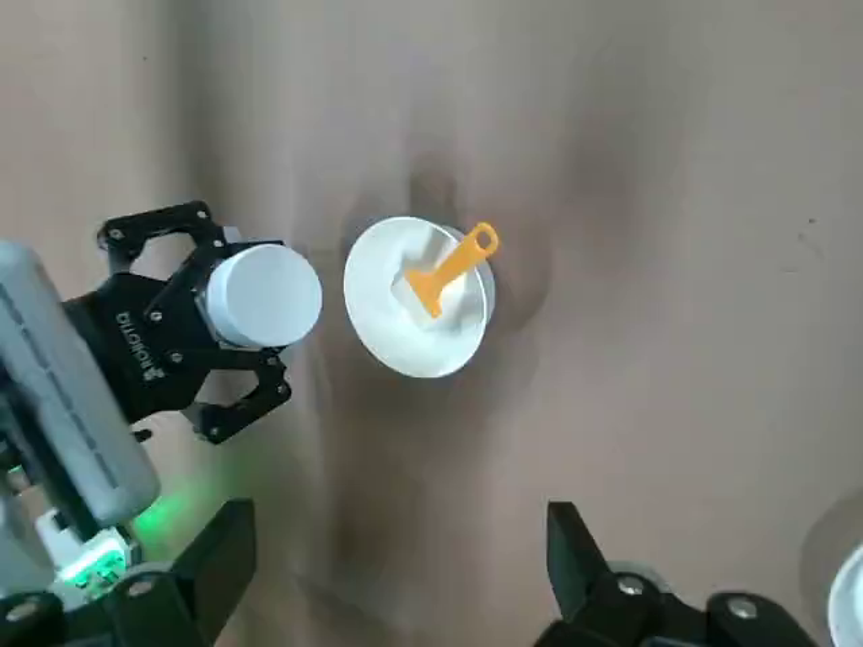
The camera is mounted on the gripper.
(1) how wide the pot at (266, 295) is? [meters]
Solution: 0.059
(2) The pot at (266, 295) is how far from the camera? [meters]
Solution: 0.268
